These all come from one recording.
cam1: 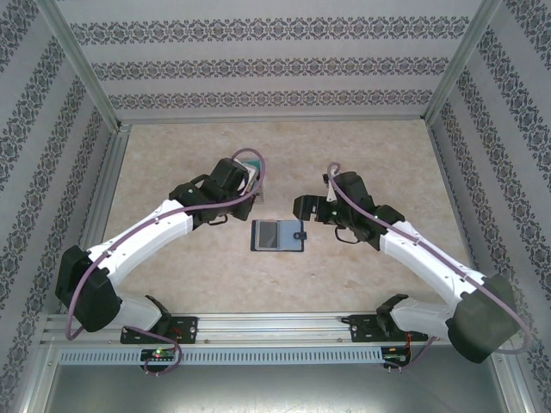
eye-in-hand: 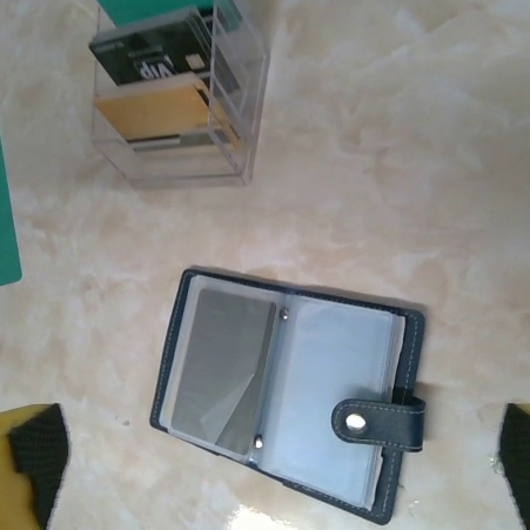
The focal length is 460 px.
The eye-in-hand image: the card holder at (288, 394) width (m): 0.104
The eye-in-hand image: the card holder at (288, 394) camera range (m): 0.250
